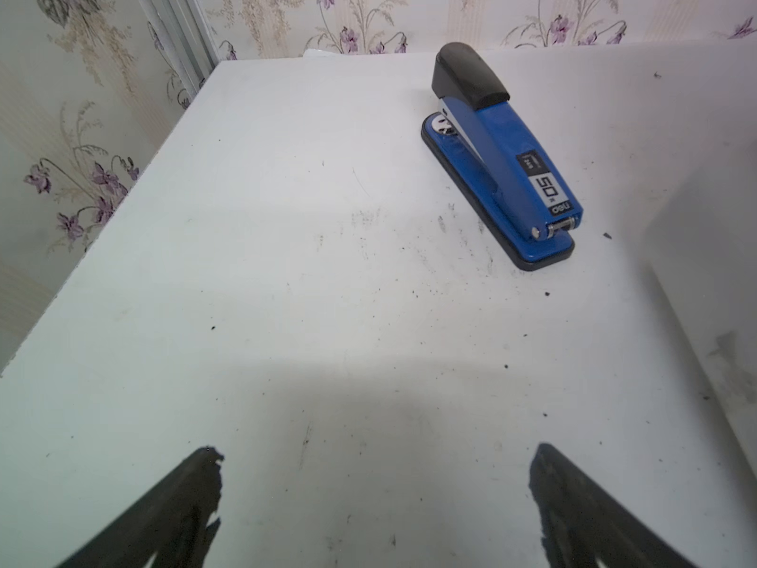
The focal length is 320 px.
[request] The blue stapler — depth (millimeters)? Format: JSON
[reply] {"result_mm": 191}
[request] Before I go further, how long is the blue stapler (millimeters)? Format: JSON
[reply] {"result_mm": 147}
